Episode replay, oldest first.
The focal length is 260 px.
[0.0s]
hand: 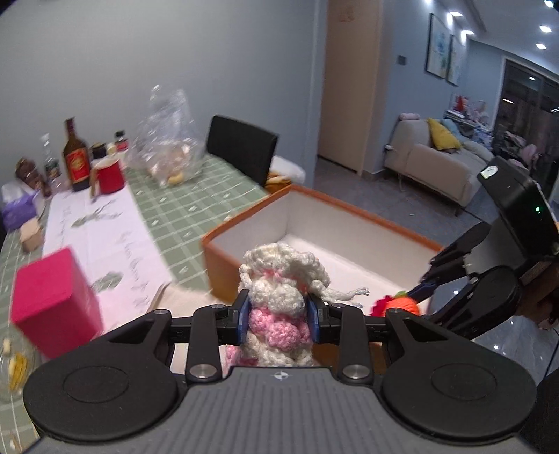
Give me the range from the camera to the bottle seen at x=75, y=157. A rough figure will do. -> 24 inches
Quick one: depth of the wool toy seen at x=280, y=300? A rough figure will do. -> 5 inches
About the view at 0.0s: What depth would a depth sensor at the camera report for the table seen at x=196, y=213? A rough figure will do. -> 23 inches
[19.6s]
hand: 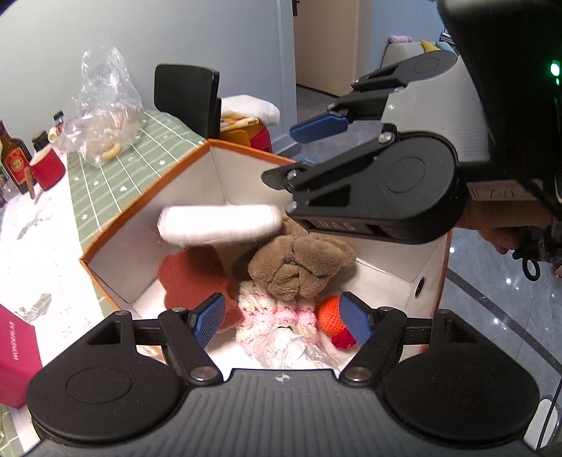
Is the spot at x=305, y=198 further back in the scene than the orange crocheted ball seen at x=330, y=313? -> no
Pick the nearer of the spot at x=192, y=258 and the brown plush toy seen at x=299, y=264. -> the brown plush toy seen at x=299, y=264
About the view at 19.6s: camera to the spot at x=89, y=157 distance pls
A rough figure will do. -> 19 inches
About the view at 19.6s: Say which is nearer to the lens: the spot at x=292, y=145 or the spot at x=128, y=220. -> the spot at x=128, y=220
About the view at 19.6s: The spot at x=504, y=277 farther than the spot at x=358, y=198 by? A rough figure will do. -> 35 inches
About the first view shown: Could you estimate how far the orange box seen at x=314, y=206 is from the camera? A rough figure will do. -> 19 inches
